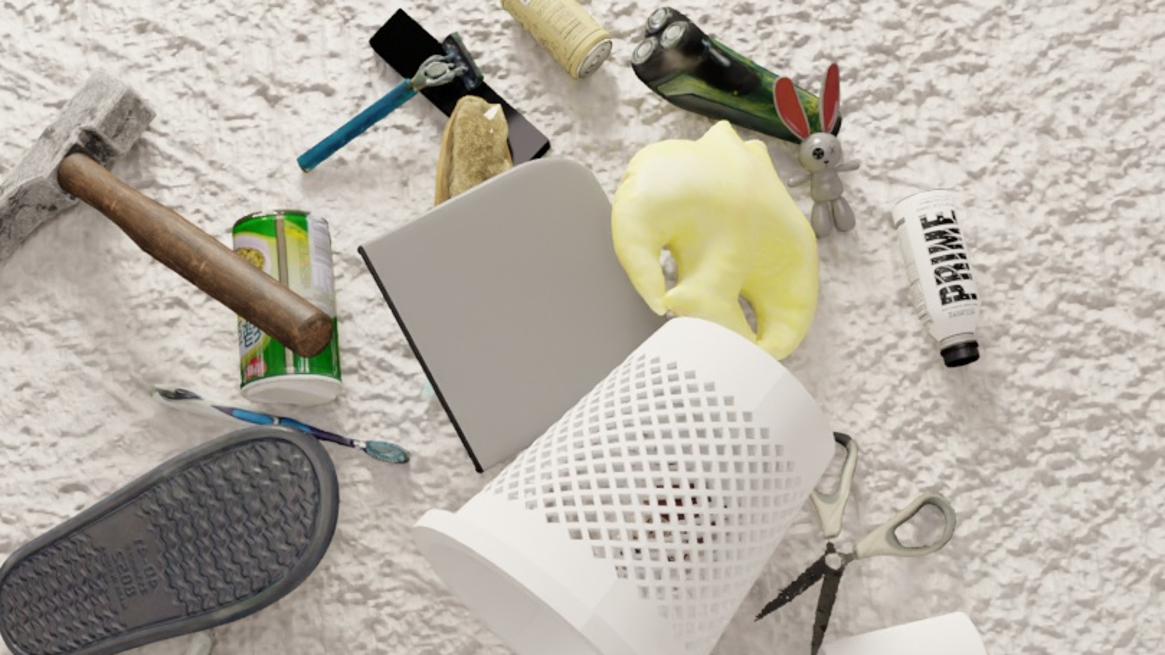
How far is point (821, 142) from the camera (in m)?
0.868
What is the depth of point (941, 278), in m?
0.856
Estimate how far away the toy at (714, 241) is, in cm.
85.5
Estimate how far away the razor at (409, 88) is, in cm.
92.0
